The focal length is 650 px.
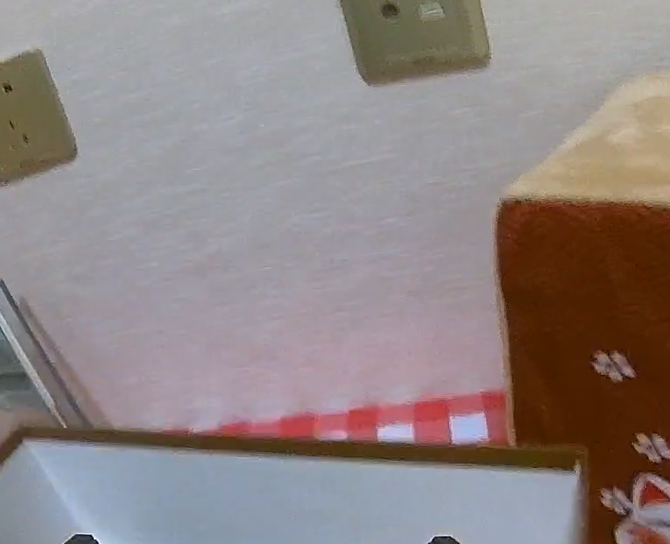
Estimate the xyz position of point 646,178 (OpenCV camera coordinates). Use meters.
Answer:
(0.116, -0.038, 0.227)

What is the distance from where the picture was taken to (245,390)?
21.43 inches

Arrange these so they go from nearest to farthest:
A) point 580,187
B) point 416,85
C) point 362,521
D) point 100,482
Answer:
point 580,187 → point 362,521 → point 100,482 → point 416,85

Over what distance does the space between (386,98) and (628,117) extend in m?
0.178

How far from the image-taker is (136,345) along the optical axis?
1.760 ft

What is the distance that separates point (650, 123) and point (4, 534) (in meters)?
0.434

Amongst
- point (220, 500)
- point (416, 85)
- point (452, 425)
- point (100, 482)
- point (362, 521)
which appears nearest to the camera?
point (362, 521)

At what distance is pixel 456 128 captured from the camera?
1.417ft

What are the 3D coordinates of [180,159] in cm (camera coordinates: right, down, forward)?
(-10.9, -8.3, 46.4)

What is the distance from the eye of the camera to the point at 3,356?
48.6 cm

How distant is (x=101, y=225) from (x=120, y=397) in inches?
6.51

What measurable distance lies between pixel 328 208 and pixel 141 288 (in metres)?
0.166

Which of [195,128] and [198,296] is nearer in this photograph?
[195,128]

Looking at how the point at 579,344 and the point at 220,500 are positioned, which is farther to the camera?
the point at 220,500

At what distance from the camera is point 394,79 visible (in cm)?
42.3

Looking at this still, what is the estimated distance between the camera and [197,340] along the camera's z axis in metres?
0.528

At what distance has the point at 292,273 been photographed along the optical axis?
0.493 metres

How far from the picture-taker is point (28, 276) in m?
0.519

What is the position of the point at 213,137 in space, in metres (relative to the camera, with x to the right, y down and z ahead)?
(-0.083, -0.096, 0.454)

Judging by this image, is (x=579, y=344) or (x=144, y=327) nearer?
(x=579, y=344)

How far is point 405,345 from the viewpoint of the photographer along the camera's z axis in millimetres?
505

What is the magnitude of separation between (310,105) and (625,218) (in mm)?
264

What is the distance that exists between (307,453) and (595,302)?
0.157 m
